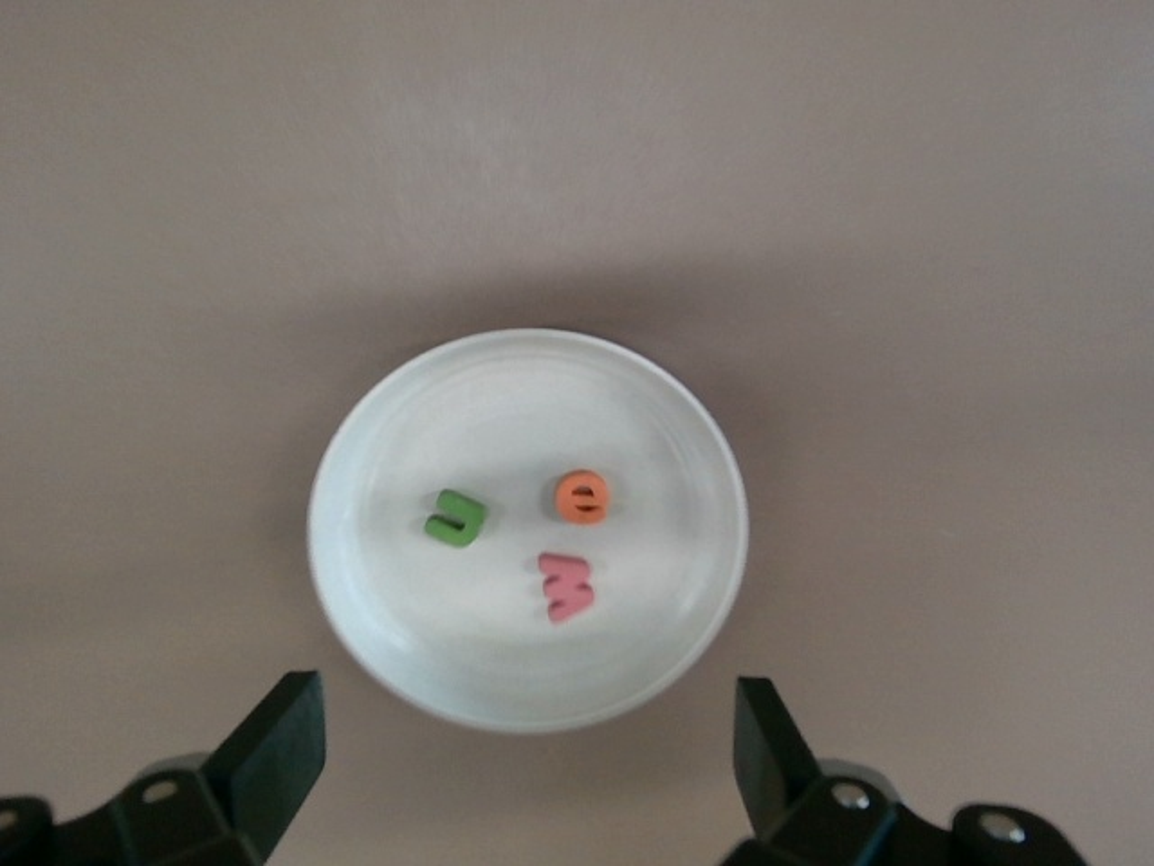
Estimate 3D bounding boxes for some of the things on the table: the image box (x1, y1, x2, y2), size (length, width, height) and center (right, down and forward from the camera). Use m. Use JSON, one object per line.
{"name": "white plate", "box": [308, 330, 748, 732], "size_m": [0.193, 0.192, 0.023], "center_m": [-0.021, 0.050, 0.329]}

